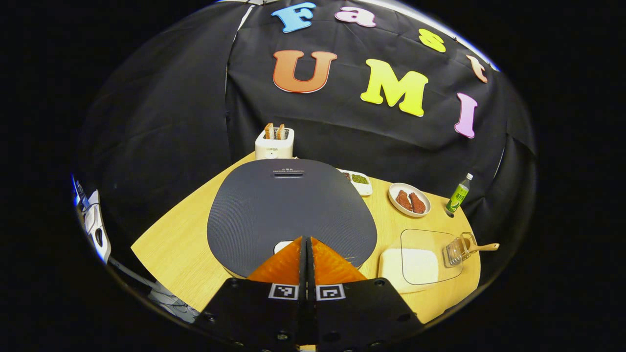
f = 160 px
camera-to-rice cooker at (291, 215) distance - 19.2cm
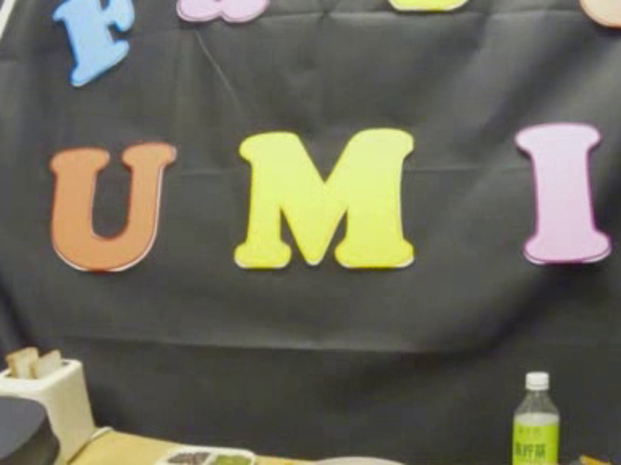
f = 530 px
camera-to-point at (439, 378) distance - 96.4cm
